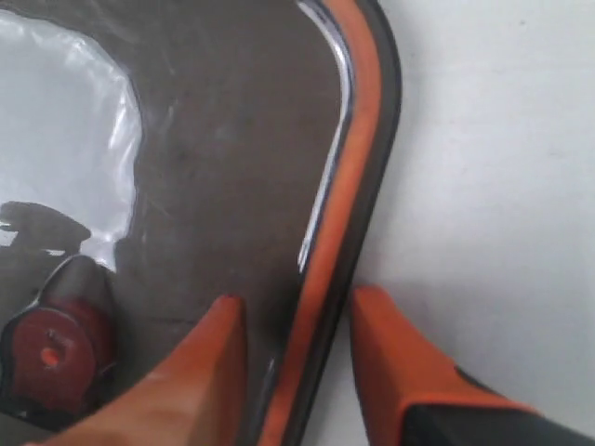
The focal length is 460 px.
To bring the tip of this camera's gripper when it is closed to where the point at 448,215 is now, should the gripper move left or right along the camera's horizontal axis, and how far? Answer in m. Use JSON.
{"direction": "right", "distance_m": 0.040}

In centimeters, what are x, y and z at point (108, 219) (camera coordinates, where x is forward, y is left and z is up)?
(13.8, 5.6, -0.5)

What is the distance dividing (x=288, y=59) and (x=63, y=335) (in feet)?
0.336

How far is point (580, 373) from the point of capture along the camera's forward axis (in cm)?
12.7

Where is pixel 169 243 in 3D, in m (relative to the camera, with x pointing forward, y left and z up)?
(0.137, 0.038, -0.012)

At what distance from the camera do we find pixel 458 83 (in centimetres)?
12.1

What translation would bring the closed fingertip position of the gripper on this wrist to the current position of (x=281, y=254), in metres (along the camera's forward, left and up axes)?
(0.012, 0.006, 0.019)

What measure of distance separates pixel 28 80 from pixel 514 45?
0.443ft

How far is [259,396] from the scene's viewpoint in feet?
0.463

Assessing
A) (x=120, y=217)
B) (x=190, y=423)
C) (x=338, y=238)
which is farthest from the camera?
(x=120, y=217)

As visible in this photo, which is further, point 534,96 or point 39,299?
point 39,299

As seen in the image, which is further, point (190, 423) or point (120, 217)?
point (120, 217)

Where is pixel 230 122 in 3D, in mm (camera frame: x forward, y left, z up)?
(130, 19, 23)

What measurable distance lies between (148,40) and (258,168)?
0.156 feet

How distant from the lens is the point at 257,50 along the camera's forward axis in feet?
0.415

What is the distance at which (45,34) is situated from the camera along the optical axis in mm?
133

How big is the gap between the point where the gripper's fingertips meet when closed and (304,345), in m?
0.004

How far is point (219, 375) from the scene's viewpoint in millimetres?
87

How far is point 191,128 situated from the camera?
13.2 cm

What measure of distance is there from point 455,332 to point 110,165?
110 millimetres

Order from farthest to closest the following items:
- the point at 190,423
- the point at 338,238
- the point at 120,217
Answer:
the point at 120,217, the point at 338,238, the point at 190,423

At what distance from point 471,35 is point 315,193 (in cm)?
5.8

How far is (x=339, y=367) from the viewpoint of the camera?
136 mm

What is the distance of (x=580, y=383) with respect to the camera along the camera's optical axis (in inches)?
5.02

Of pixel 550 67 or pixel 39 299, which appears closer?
pixel 550 67

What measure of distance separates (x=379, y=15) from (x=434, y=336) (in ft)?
0.293

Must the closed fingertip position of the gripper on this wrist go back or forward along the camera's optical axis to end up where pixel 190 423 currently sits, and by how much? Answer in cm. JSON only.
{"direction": "back", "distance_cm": 5.5}
